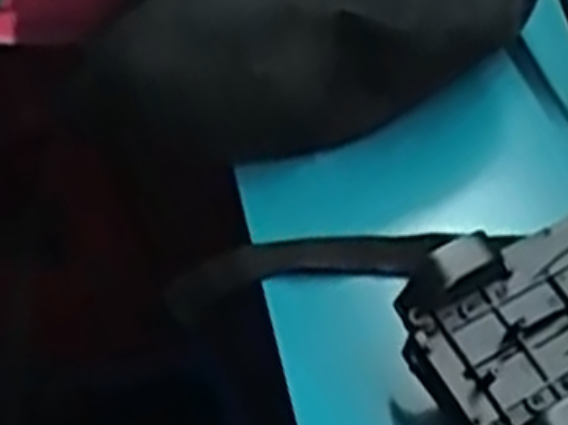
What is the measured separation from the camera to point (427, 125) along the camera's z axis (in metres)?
0.606

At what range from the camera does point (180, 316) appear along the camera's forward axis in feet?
1.752

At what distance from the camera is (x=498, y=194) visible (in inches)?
24.63

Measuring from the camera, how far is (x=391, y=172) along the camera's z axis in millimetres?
600

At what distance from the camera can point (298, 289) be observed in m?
0.492

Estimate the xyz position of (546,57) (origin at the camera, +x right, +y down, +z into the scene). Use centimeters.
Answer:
(14.3, -8.5, 64.1)

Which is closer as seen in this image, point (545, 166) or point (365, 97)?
point (365, 97)

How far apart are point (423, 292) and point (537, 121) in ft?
0.809

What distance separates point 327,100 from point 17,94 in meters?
0.677

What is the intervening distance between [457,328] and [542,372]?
34 mm

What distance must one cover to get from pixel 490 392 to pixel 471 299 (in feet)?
0.122

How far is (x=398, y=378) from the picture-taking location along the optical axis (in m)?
0.454

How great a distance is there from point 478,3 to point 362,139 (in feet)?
0.301

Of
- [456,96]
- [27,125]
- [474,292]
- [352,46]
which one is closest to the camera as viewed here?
[474,292]

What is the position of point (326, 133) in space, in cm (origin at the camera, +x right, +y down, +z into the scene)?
(2.0, -3.8, 56.7)

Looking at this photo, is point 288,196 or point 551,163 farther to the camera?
point 551,163

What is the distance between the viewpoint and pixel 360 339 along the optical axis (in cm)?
47.1

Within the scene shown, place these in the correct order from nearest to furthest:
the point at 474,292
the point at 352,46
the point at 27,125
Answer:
the point at 474,292 → the point at 352,46 → the point at 27,125

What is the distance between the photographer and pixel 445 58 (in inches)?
22.84

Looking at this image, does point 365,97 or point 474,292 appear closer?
point 474,292

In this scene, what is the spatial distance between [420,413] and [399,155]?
183mm

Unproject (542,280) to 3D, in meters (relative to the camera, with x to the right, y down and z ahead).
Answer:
(0.096, 0.025, 0.437)

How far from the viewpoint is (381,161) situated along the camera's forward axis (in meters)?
0.596
